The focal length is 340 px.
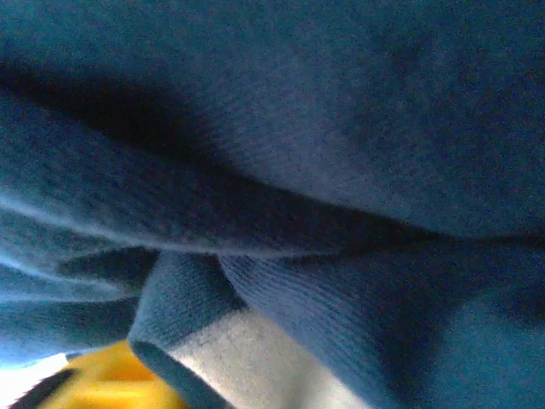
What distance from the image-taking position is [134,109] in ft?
0.172

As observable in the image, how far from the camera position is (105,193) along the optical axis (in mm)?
50

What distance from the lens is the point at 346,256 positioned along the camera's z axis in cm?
6.9

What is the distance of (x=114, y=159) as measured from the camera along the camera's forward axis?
52 millimetres

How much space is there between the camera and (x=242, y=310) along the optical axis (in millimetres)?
73

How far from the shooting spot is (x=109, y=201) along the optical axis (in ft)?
0.166

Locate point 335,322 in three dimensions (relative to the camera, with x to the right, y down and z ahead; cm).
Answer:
(1.2, 2.1, 5.9)

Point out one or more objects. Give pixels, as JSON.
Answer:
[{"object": "navy shirt", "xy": [341, 170]}]

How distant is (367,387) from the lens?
5.8cm

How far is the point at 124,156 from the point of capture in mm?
52

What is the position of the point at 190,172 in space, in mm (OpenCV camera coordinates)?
(-13, -6, 58)
